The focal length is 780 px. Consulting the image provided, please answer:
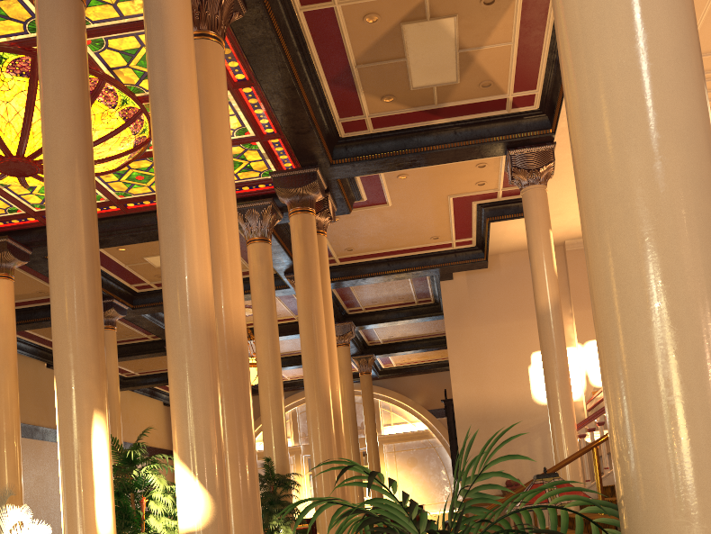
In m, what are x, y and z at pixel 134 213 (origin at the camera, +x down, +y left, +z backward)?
(-0.75, 3.34, -12.56)

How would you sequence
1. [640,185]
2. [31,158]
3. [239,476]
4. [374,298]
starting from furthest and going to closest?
[374,298] → [31,158] → [239,476] → [640,185]

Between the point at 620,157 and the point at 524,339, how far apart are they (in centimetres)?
1441

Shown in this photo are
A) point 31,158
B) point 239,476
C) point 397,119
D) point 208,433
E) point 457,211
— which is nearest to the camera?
point 208,433

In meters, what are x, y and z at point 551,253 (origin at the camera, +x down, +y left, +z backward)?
(-0.19, -2.63, -10.63)

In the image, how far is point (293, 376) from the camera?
26555 mm

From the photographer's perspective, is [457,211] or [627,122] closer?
[627,122]

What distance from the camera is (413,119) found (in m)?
10.7

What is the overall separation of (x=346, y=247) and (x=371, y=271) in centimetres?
110

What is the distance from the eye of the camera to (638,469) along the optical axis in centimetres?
173

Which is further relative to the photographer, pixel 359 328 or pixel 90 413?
pixel 359 328

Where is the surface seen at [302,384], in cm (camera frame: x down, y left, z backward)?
(402, 180, -2704)

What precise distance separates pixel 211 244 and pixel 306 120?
3554 mm

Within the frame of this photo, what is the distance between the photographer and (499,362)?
52.0ft

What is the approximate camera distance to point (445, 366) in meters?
26.5

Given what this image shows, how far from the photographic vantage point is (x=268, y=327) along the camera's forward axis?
11.4 m

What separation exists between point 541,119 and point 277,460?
5.78 meters

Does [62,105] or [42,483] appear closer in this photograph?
[62,105]

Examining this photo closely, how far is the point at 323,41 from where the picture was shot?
894 centimetres

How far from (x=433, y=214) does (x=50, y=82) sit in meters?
8.34

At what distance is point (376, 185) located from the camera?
492 inches

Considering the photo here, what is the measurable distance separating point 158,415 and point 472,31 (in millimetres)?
21133

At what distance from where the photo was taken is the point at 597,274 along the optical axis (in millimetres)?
1930
